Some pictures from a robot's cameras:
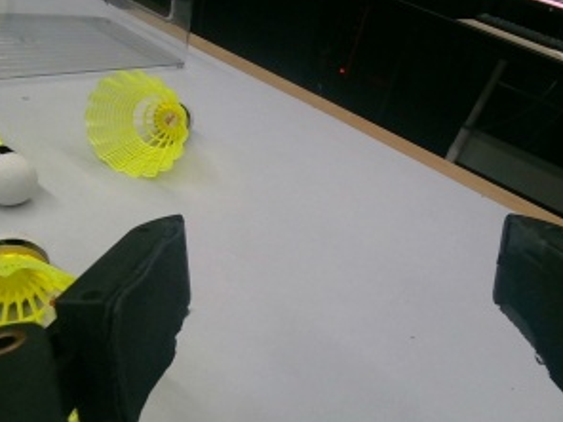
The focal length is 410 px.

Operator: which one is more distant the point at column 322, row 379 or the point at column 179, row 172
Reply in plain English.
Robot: Probably the point at column 179, row 172.
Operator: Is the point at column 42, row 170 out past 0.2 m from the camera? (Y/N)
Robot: Y
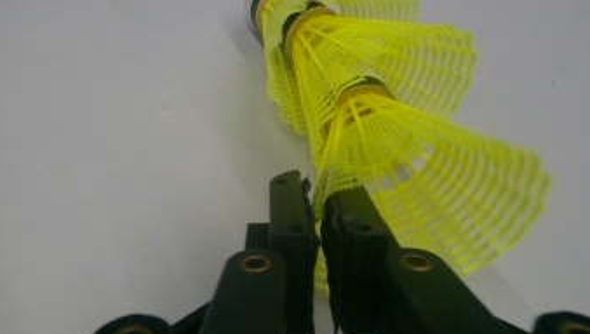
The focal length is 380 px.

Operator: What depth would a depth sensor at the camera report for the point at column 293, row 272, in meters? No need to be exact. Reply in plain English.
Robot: The point at column 293, row 272 sits about 0.08 m away.
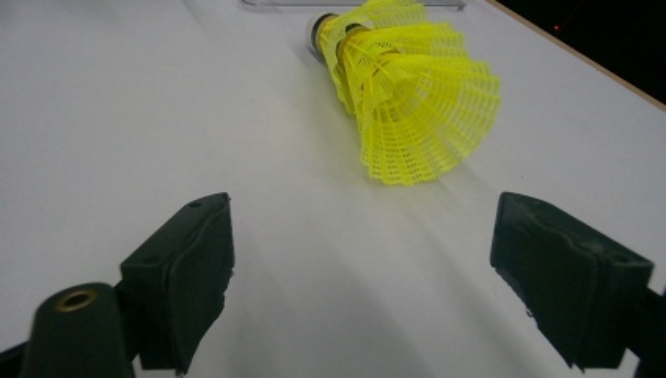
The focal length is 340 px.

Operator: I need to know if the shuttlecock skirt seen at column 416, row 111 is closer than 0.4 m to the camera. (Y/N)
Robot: Y
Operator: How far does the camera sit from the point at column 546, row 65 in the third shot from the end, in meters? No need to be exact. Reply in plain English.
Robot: It's 0.96 m away.
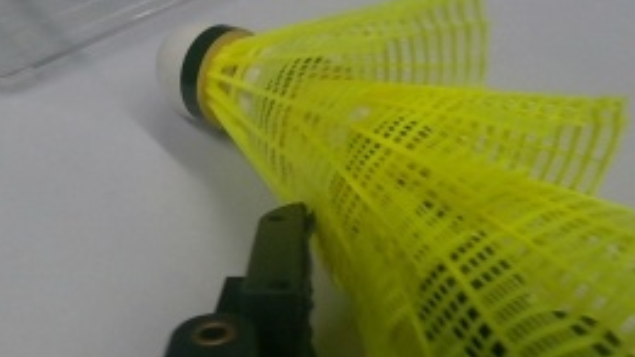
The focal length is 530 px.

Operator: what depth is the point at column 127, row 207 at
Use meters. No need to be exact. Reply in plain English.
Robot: It's 0.13 m away.
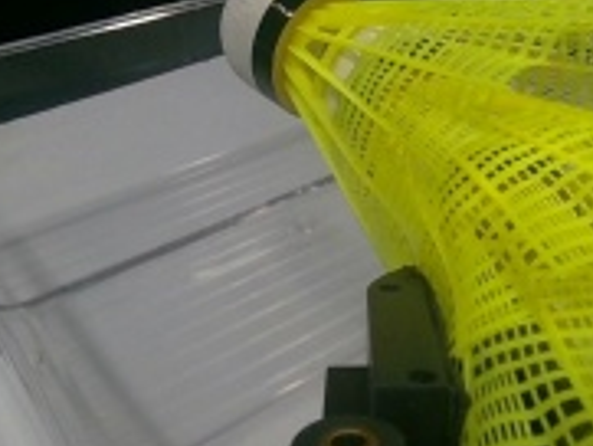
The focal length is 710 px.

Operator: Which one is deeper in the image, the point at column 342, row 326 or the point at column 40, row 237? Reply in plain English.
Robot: The point at column 40, row 237 is deeper.
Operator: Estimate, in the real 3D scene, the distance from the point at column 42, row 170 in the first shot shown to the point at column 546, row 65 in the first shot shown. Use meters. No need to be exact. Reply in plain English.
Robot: That's roughly 1.10 m.
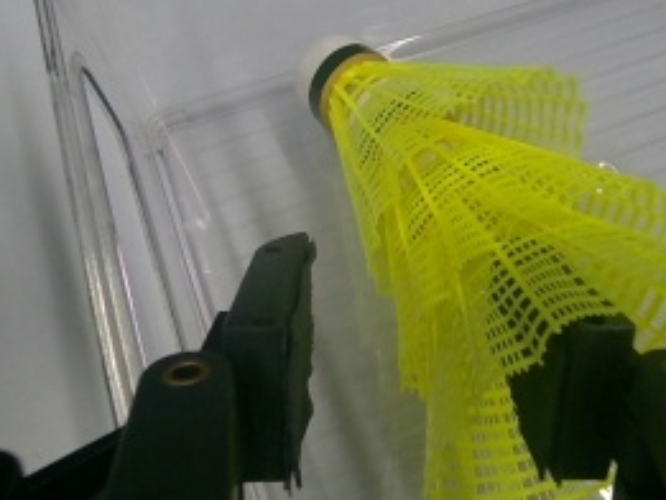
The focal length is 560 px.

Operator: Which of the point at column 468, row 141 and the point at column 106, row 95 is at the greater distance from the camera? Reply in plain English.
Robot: The point at column 106, row 95.
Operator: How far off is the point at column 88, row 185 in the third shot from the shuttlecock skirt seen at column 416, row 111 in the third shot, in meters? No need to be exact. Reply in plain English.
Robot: The distance is about 0.15 m.
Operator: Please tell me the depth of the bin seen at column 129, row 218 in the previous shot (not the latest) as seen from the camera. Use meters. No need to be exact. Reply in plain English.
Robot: Around 0.33 m.
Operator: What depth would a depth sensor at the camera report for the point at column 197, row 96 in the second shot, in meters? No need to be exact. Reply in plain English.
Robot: Somewhere near 0.16 m.
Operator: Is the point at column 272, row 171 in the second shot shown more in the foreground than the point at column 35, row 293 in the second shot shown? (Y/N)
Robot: N
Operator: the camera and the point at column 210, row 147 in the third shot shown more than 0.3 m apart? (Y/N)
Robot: N
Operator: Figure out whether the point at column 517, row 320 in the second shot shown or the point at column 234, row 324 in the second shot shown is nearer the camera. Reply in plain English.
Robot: The point at column 234, row 324 in the second shot shown.
